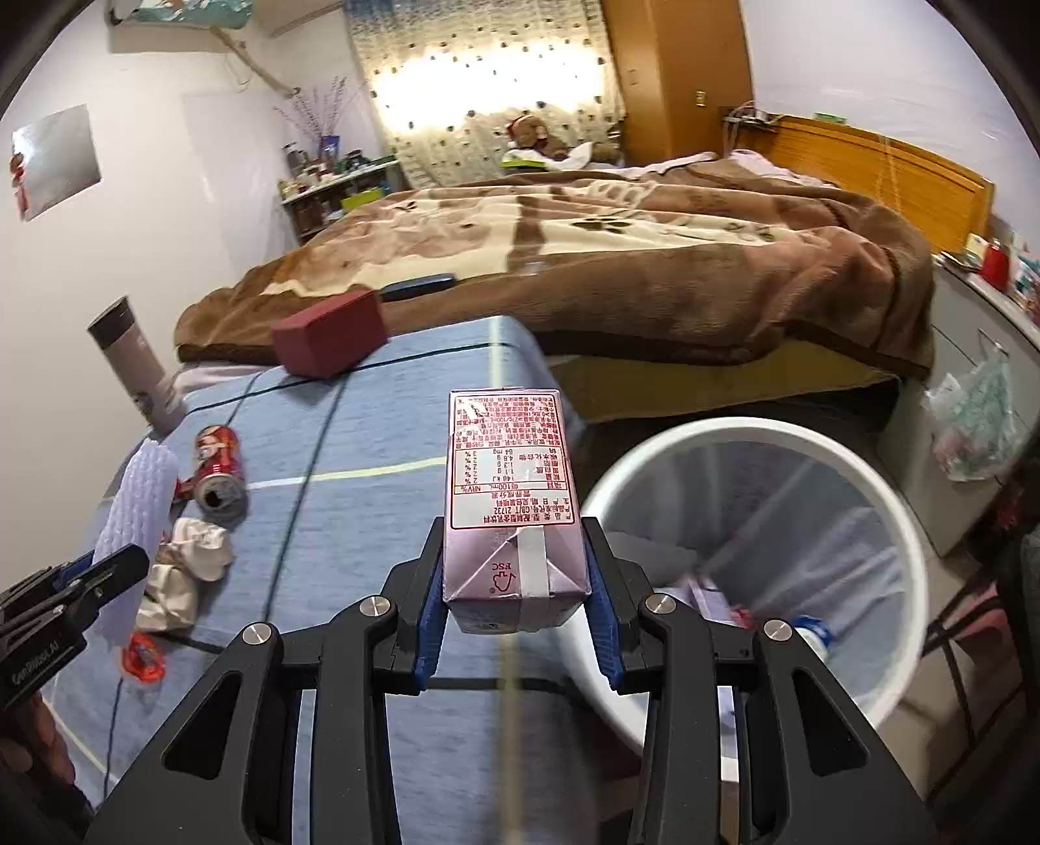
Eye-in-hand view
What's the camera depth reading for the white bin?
About 26.1 centimetres.

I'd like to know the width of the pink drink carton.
About 3.4 centimetres.

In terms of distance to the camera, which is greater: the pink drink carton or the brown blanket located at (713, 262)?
The brown blanket.

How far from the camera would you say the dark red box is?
About 37.6 centimetres.

